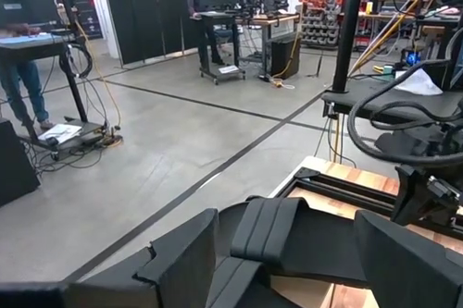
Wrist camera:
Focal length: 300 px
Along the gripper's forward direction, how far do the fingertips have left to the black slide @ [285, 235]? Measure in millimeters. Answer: 225 mm
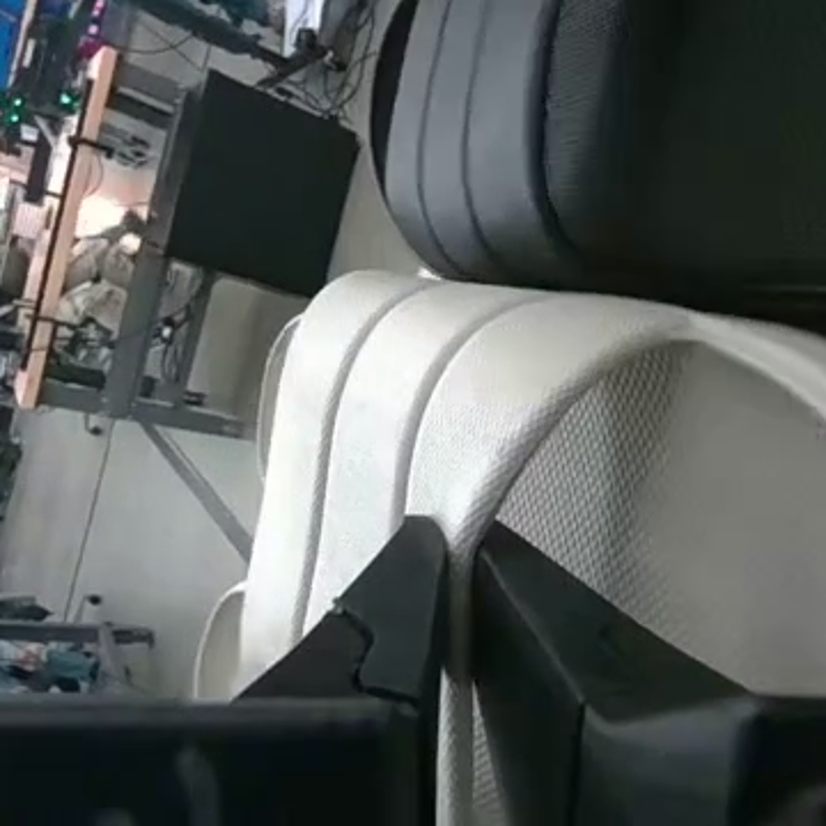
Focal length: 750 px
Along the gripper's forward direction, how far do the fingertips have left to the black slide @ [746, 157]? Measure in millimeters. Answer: 25 mm
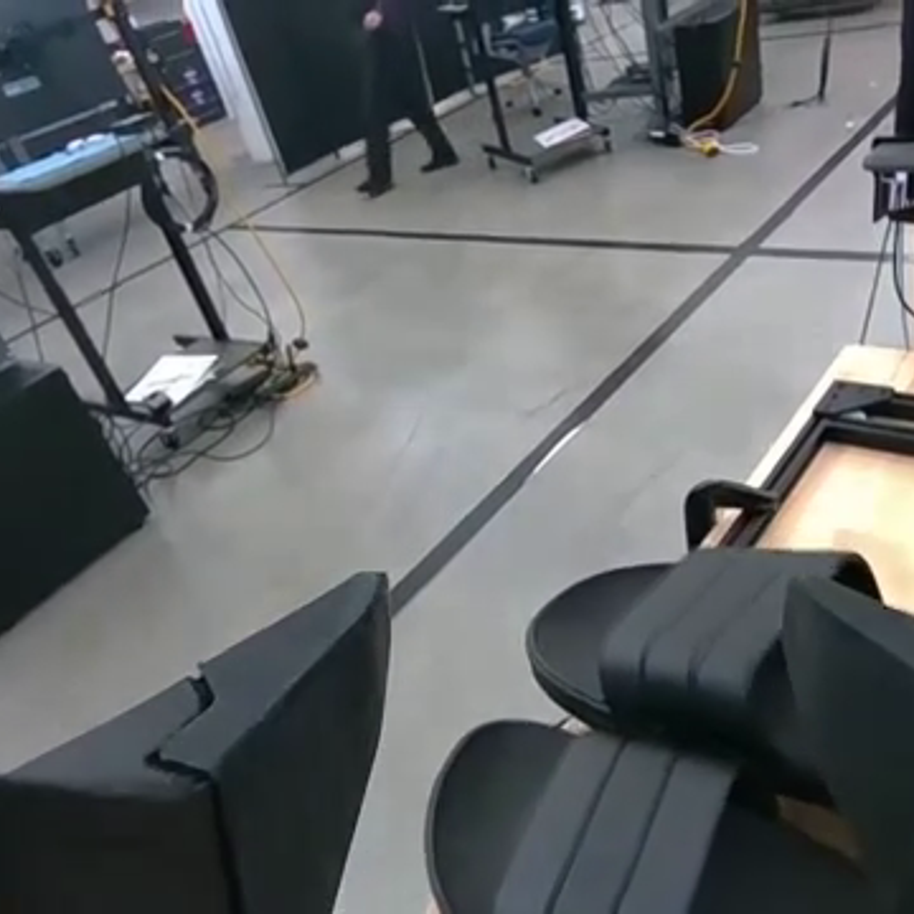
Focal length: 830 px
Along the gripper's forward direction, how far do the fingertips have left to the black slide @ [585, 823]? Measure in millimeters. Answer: 163 mm
